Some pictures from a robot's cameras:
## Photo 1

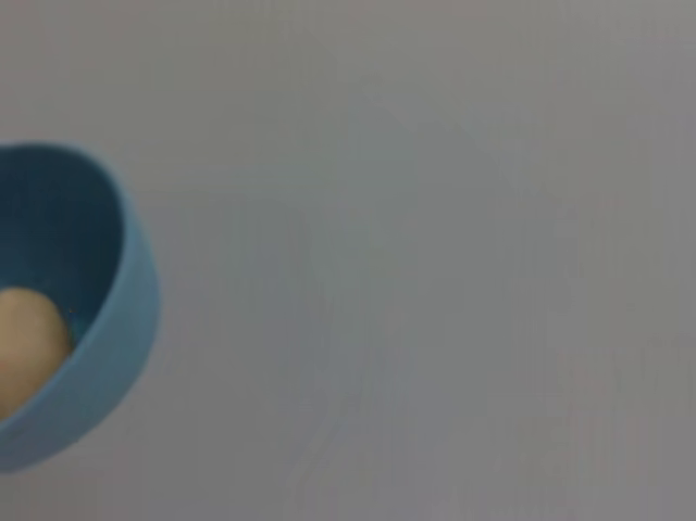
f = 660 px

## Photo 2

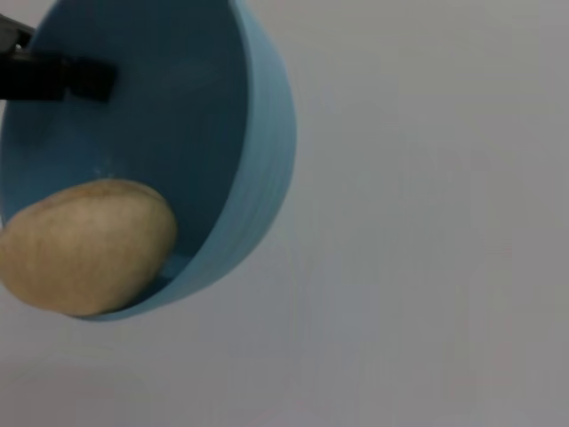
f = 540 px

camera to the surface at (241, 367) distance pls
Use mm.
452
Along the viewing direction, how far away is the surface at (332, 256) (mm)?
458
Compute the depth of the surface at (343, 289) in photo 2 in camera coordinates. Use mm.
455
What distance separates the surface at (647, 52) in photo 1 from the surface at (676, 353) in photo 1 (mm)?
218
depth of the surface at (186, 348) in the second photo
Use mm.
454
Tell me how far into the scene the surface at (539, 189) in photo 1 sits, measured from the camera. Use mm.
474
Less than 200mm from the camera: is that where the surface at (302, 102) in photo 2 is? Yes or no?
No
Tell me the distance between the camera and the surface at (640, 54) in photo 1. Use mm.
484
